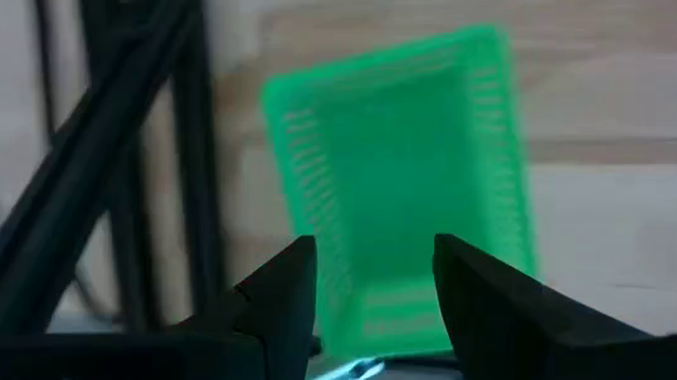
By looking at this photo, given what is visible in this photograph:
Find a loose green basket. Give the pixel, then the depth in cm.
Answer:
[403, 179], 25.1 cm

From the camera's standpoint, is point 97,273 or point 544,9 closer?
point 544,9

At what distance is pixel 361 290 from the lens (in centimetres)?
26.5

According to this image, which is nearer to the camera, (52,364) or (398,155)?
(52,364)

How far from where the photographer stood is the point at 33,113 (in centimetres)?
28.0

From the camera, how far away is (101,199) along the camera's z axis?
0.530 ft

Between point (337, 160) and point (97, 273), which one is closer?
point (337, 160)

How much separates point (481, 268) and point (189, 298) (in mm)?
248

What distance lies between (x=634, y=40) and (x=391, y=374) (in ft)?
0.83

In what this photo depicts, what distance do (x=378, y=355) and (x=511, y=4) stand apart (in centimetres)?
20.5

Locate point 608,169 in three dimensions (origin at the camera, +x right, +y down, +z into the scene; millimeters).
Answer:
(157, -12, 235)

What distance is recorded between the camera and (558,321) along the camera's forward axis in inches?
2.43

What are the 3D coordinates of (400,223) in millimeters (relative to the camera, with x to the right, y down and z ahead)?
(39, 21, 259)

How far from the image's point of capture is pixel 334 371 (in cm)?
26.1

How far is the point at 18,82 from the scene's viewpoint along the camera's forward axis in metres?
0.28

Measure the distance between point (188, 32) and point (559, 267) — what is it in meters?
0.26

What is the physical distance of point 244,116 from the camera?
0.26 metres

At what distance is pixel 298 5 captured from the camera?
241mm
